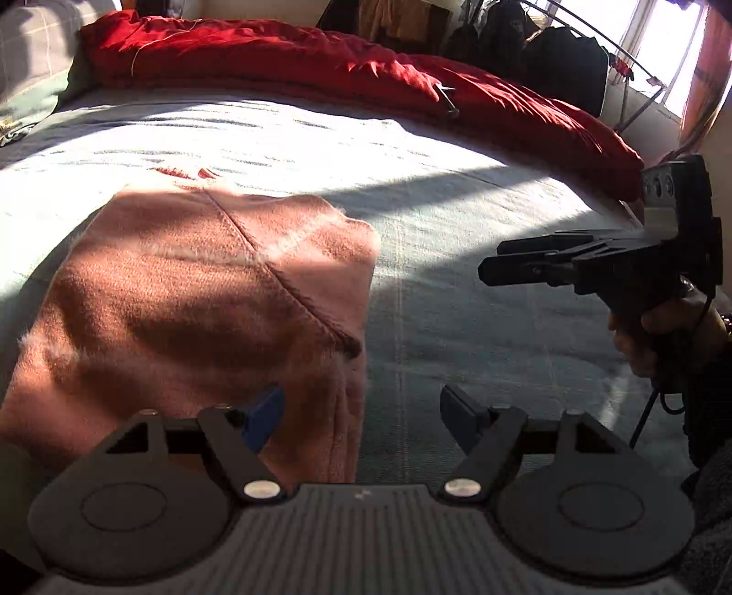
From the viewpoint of this photo, the bed located at 457,182 is 520mm away.
The Euclidean distance from the pink sweater located at 206,298 to the red quilt located at 320,68 measures 699mm.
The estimated depth of the red quilt located at 320,68 from the camera is 636mm.
